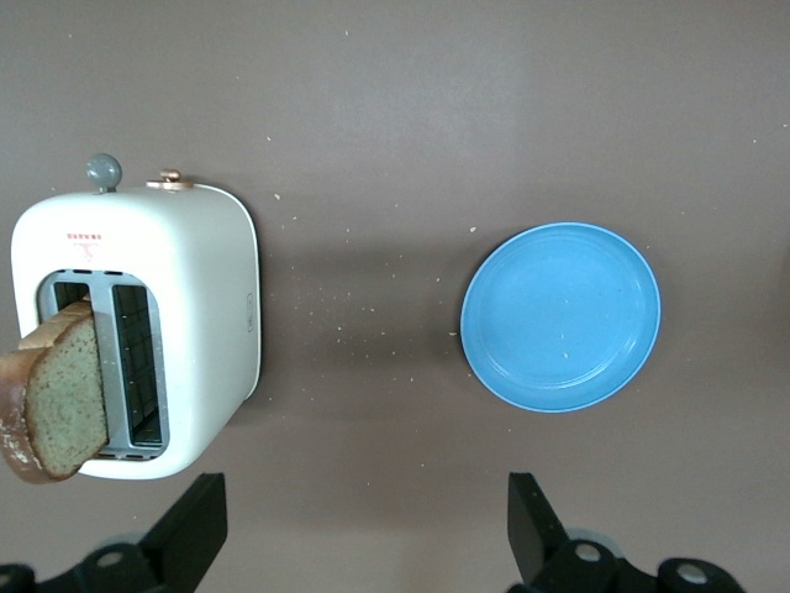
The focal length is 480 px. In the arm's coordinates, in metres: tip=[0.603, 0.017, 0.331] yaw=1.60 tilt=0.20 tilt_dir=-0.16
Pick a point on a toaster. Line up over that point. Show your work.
Toaster: pixel (187, 310)
Going straight down, the gripper lands at: (400, 268)
Offset right in the image ≈ -0.148 m
Offset up in the image ≈ 0.006 m (as if seen from straight overhead; perspective puts the point's pixel below the landing spot)
Image right, in the arm's axes = (cos(yaw), sin(yaw)) = (cos(1.60), sin(1.60)) = (-0.029, 1.000)
Image up, in the arm's axes = (-sin(yaw), cos(yaw)) = (-1.000, -0.029)
Move = offset right × image right + offset up × image up = -0.148 × (-0.029, 1.000) + 0.006 × (-1.000, -0.029) = (-0.002, -0.148) m
New position = tip + move = (0.603, 0.017) + (-0.002, -0.148) = (0.601, -0.131) m
Length of the move = √((-0.002)² + (-0.148)²) = 0.148 m
Lined up before moving (within 0.02 m)? 0.148 ≥ 0.02, so no
